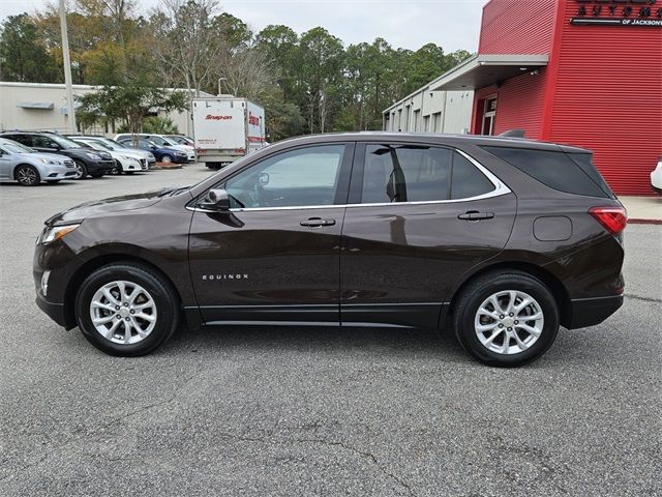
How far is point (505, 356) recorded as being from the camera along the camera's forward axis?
360 cm

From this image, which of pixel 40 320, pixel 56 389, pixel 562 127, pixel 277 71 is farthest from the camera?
pixel 277 71

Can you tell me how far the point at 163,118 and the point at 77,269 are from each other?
40.2 m

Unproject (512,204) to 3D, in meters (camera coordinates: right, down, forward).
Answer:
(1.30, -0.32, 3.51)

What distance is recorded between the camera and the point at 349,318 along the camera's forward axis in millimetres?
3645

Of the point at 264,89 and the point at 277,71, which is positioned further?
the point at 277,71

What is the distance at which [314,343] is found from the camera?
13.3 ft

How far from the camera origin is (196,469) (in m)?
2.51

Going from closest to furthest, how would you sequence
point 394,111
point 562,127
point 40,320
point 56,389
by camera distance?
1. point 56,389
2. point 40,320
3. point 562,127
4. point 394,111

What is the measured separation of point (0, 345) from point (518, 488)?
3.90m

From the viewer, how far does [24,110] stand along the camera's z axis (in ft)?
135

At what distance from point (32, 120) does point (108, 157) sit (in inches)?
1188

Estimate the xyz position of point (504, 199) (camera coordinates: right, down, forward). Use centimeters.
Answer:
(125, -35, 352)

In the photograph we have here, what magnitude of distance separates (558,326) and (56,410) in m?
3.41

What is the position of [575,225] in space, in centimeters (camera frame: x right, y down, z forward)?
(175, -17, 349)

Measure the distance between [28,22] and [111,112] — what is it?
159 feet

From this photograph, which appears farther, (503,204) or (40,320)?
(40,320)

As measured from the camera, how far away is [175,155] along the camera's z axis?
2759cm

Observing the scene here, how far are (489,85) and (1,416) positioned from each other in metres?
18.3

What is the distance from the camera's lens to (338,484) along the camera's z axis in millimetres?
2422

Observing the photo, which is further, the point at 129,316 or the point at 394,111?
the point at 394,111

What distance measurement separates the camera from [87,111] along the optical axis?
2811cm

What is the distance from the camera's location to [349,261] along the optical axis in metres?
3.53
